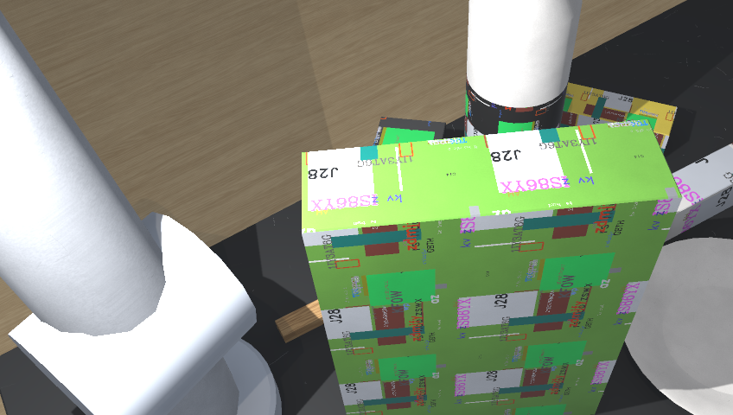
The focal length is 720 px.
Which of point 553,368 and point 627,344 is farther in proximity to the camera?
point 627,344

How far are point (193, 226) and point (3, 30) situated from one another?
1.458m

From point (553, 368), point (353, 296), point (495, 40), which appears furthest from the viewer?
point (495, 40)

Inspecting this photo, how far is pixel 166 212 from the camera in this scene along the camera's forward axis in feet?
5.962

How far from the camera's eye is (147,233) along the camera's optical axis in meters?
0.448

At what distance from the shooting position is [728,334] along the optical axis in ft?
2.041

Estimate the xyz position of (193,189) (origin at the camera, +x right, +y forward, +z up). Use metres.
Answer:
(-0.448, 1.858, 0.046)

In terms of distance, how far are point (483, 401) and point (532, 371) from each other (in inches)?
2.22

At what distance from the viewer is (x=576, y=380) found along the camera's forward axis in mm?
539

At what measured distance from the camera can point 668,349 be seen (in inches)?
24.31

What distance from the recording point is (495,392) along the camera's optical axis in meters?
0.547

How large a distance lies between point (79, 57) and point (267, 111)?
27.11 inches

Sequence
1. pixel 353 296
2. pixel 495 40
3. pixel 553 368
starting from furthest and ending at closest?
pixel 495 40 → pixel 553 368 → pixel 353 296

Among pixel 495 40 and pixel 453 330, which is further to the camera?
pixel 495 40

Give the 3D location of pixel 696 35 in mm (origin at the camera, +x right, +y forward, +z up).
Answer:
(403, 879, 211)

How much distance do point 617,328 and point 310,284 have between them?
0.308m

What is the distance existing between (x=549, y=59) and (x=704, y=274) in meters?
0.258

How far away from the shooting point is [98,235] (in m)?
0.402

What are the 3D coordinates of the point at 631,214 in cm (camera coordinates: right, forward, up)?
(14.2, 38.5, -0.4)

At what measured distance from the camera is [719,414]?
1.851 feet

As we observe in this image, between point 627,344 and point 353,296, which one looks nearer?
point 353,296

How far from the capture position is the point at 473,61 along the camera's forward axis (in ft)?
1.970
